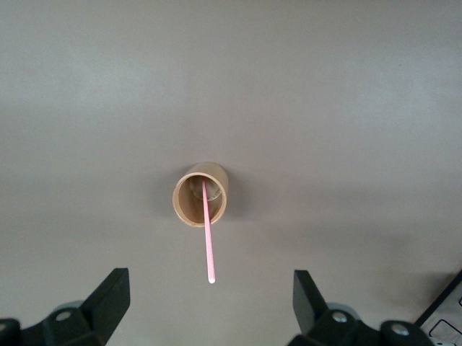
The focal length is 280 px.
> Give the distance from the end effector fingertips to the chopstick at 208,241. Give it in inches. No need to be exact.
8 inches
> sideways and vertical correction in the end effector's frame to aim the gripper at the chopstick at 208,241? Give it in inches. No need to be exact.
left: 1 inch; down: 2 inches
